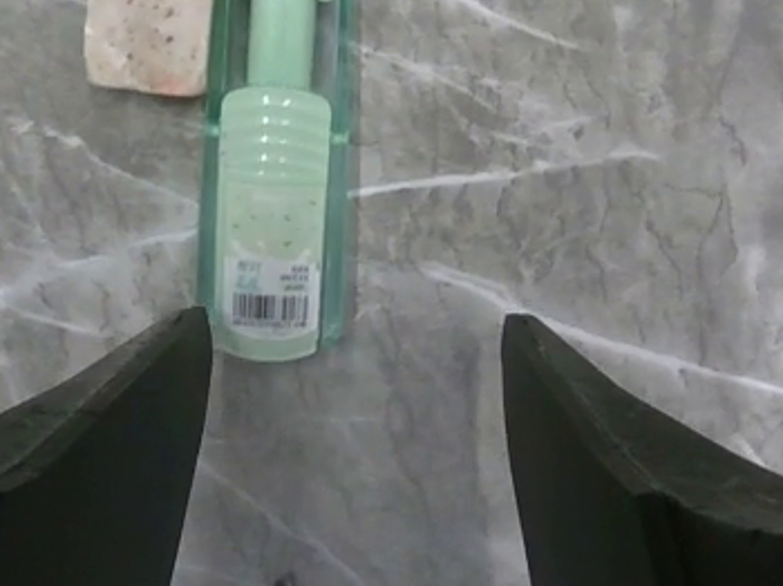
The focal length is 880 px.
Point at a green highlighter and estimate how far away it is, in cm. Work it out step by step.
Position in the image: (271, 278)
Edge pixels: (206, 108), (351, 112)
Size in pixels = √((351 - 206)² + (112 - 108)²) = 145 px
True size ≈ 2.6 cm
Distance = focal length × true size / size in pixels = 880 × 2.6 / 145 = 15.8 cm
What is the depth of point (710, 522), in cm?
6.2
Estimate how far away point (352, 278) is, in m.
0.170
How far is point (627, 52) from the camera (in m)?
0.163
